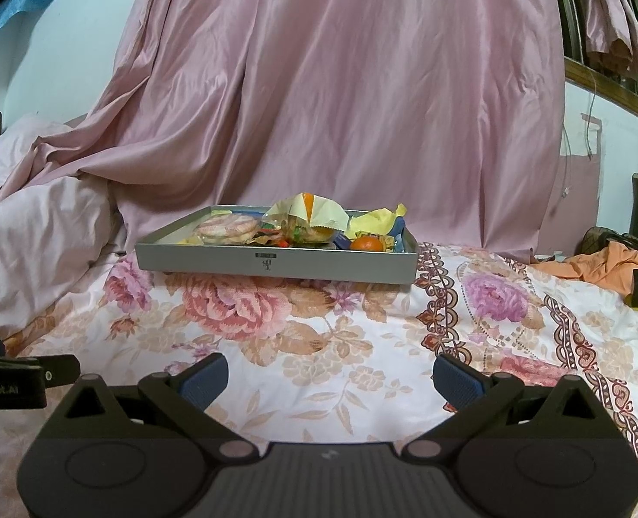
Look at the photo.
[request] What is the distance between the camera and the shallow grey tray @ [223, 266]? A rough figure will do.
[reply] 36 cm.
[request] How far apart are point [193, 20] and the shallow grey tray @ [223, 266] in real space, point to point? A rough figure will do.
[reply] 59 cm.
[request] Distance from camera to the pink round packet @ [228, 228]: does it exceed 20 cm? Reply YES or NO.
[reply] YES.
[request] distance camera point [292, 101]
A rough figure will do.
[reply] 66 cm.
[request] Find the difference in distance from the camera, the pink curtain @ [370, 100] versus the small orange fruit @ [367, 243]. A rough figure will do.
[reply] 25 cm.
